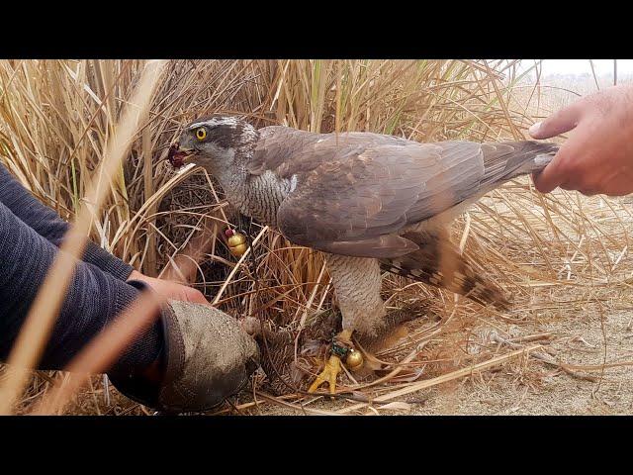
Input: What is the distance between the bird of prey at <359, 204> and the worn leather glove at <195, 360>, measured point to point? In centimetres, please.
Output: About 26.8 cm
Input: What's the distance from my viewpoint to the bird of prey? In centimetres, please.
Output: About 95.3 cm
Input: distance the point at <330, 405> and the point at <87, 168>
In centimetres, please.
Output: About 41.6 cm
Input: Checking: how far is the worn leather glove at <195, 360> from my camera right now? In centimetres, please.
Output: About 89.0 cm
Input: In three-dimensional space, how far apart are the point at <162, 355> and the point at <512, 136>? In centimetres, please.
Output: About 47.2 cm
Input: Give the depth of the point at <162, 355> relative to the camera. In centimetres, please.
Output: About 87.1 cm
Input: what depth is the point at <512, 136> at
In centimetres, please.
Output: About 91.6 cm
